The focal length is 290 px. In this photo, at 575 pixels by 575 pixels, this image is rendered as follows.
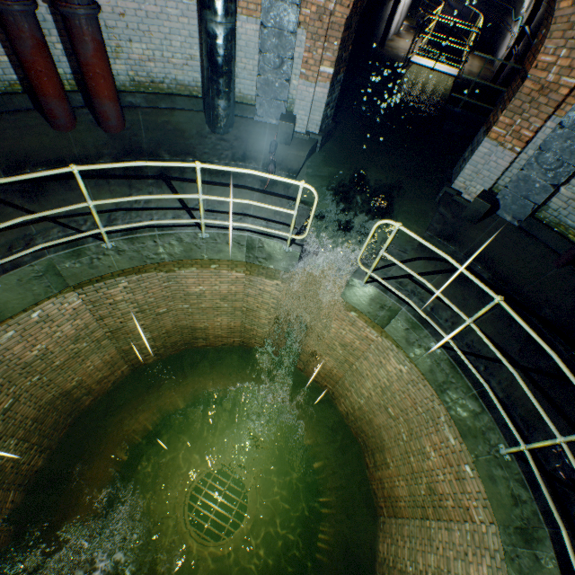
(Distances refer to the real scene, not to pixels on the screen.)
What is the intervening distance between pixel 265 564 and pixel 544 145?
14.7m

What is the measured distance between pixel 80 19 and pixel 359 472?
11148mm

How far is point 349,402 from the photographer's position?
302 inches

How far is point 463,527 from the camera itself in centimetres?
447

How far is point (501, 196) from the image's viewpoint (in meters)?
5.61

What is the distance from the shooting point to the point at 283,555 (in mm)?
10688

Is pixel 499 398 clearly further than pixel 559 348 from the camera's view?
No

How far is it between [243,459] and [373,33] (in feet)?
56.2

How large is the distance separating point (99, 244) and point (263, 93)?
14.9 feet

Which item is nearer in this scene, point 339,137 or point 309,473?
point 339,137

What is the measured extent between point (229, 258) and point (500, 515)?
5.34m

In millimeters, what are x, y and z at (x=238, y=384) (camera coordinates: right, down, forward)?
(-2041, 4063, 11984)

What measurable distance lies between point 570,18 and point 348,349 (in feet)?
21.1

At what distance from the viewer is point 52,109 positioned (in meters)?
5.09

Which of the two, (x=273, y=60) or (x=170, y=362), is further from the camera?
(x=170, y=362)

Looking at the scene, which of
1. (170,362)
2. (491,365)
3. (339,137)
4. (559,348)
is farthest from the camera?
(170,362)

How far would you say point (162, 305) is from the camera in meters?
6.59

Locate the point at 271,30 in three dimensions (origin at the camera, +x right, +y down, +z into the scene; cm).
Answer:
(-29, -472, 529)

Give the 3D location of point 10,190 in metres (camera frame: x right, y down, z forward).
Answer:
(-4.48, -1.58, 4.65)

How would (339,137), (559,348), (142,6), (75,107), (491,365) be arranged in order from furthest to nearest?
1. (339,137)
2. (75,107)
3. (142,6)
4. (559,348)
5. (491,365)

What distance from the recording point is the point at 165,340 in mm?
7777

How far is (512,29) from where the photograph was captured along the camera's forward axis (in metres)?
12.2

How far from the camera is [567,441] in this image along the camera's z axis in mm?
2855
